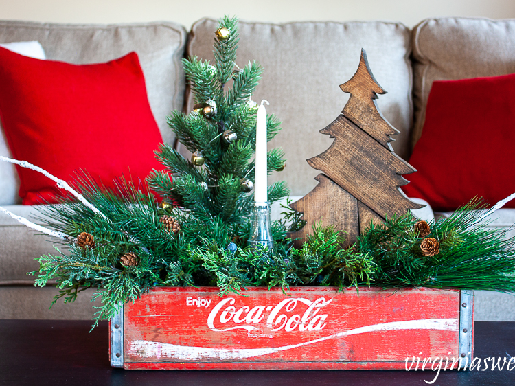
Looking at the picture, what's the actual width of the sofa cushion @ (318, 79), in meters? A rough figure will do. Roughly 0.68 m.
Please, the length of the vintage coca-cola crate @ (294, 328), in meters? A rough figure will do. Approximately 0.45 m.
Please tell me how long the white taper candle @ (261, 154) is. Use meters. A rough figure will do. It's 0.13 m long.
